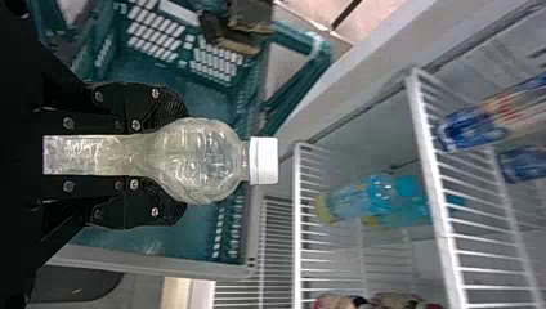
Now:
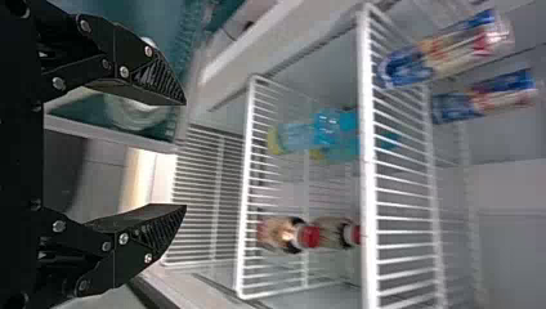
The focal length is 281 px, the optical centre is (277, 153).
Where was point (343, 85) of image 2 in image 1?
[390, 145]
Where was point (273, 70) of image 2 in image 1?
[317, 135]
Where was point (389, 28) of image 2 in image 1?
[441, 89]
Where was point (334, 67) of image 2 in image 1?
[380, 129]
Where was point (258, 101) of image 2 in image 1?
[304, 167]
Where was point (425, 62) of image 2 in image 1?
[494, 122]
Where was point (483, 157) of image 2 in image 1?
out of view
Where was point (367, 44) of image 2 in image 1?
[421, 107]
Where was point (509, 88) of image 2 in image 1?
out of view
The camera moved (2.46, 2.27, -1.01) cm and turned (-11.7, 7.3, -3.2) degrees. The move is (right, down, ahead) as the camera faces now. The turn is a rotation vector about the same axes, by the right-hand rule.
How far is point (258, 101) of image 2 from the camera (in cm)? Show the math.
In image 1: (304, 167)
Lens distortion: small
Without the rotation = (304, 167) rotated by (11.7, -7.3, 3.2) degrees = (269, 110)
Disparity in x = 269 - 258 = 11 px
Pixels from centre = 269 - 277 = -8 px
Depth = (focal length * move right - pixels from centre * move ahead) / disparity = (281 * 2.46 - (-8) * (-1.01)) / 11 = (691.26 - 8.08) / 11 = 683.18 / 11 = 62.1 cm
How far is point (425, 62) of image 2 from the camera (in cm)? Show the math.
In image 1: (494, 122)
Lens distortion: small
Without the rotation = (494, 122) rotated by (11.7, -7.3, 3.2) degrees = (451, 78)
Disparity in x = 451 - 425 = 26 px
Pixels from centre = 451 - 277 = 174 px
Depth = (focal length * move right - pixels from centre * move ahead) / disparity = (281 * 2.46 - 174 * (-1.01)) / 26 = (691.26 - (-175.74)) / 26 = 867 / 26 = 33.3 cm
